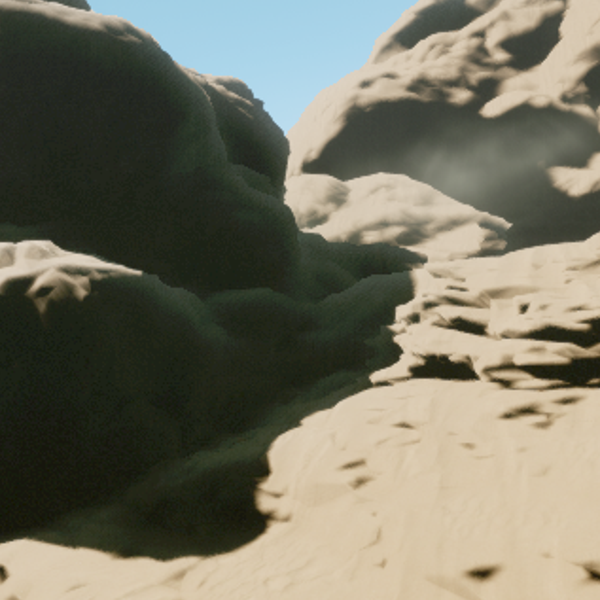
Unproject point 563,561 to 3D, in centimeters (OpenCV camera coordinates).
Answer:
(367, 368, 831)

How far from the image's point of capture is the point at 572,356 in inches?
543

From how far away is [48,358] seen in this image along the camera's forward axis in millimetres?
14237

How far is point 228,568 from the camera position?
421 inches

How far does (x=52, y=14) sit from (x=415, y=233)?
191 ft

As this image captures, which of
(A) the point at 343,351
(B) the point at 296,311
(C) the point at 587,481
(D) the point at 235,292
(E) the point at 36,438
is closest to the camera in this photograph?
(C) the point at 587,481

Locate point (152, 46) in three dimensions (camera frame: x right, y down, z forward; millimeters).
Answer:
(-8036, -13477, 33997)

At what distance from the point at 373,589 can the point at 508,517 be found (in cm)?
245

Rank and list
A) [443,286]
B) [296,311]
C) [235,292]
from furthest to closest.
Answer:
[296,311], [235,292], [443,286]

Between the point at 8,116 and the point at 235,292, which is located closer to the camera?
the point at 235,292

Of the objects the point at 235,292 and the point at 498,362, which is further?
the point at 235,292

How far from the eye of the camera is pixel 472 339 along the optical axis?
1571cm

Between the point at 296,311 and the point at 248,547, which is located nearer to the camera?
the point at 248,547

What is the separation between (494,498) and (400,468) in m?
2.61

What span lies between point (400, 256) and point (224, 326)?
24.4 meters

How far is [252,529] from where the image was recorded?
40.3 ft

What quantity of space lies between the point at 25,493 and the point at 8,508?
48 cm

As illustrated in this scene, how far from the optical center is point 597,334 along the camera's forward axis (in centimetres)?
1425

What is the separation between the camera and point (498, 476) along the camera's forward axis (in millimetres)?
10726

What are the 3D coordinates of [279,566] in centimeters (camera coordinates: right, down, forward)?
(-38, 483, 1045)

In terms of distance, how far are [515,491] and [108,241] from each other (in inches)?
820

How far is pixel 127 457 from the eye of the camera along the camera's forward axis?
47.9ft

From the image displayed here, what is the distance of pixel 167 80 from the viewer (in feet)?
108
